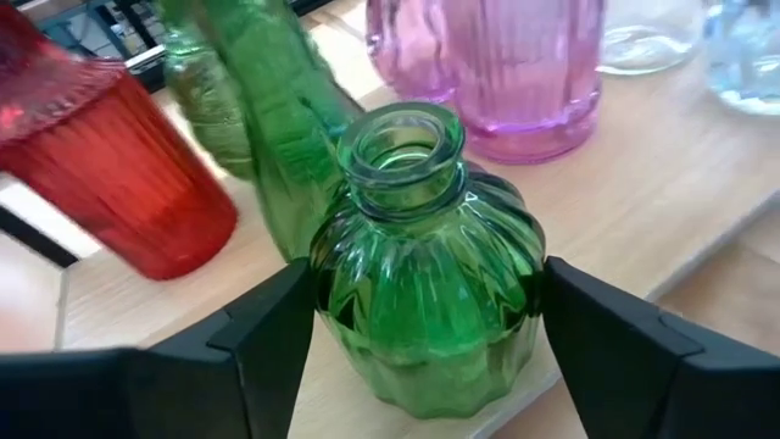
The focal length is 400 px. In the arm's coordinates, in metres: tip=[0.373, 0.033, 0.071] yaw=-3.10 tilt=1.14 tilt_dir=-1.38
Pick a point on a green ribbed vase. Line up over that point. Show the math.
Green ribbed vase: at (425, 299)
Where the gripper would land: (426, 285)
Gap right in the image ≈ 0.003 m
Gap up in the image ≈ -0.014 m
Image right, in the arm's axes = (cos(yaw), sin(yaw)) = (cos(-3.10), sin(-3.10)) = (-0.999, -0.042)
Image up, in the arm's axes = (-sin(yaw), cos(yaw)) = (0.042, -0.999)
Move = gap right · image right + gap up · image up = 0.003 · (-0.999, -0.042) + (-0.014) · (0.042, -0.999) = (-0.004, 0.014) m
New position = tip + move = (0.373, 0.033) + (-0.004, 0.014) = (0.369, 0.047) m
Distance to move = √((-0.004)² + 0.014²) = 0.015 m
Lined up to begin with (within 0.02 m)? 0.015 < 0.02, so yes
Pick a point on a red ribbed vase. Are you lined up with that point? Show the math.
Red ribbed vase: at (116, 171)
Where the gripper would land: (426, 285)
Gap right in the image ≈ -0.115 m
Gap up in the image ≈ 0.058 m
Image right, in the arm's axes = (cos(yaw), sin(yaw)) = (cos(-3.10), sin(-3.10)) = (-0.999, -0.042)
Image up, in the arm's axes = (-sin(yaw), cos(yaw)) = (0.042, -0.999)
Move = gap right · image right + gap up · image up = -0.115 · (-0.999, -0.042) + 0.058 · (0.042, -0.999) = (0.117, -0.053) m
New position = tip + move = (0.373, 0.033) + (0.117, -0.053) = (0.490, -0.020) m
Distance to move = √(0.117² + (-0.053)²) = 0.128 m
Lined up (within 0.02 m)? 0.128 ≥ 0.02, so no
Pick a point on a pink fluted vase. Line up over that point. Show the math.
Pink fluted vase: at (500, 73)
Where the gripper would land: (426, 285)
Gap right in the image ≈ 0.038 m
Gap up in the image ≈ 0.090 m
Image right, in the arm's axes = (cos(yaw), sin(yaw)) = (cos(-3.10), sin(-3.10)) = (-0.999, -0.042)
Image up, in the arm's axes = (-sin(yaw), cos(yaw)) = (0.042, -0.999)
Move = gap right · image right + gap up · image up = 0.038 · (-0.999, -0.042) + 0.090 · (0.042, -0.999) = (-0.034, -0.092) m
New position = tip + move = (0.373, 0.033) + (-0.034, -0.092) = (0.339, -0.059) m
Distance to move = √((-0.034)² + (-0.092)²) = 0.098 m
Lined up to begin with (within 0.02 m)? 0.098 ≥ 0.02, so no
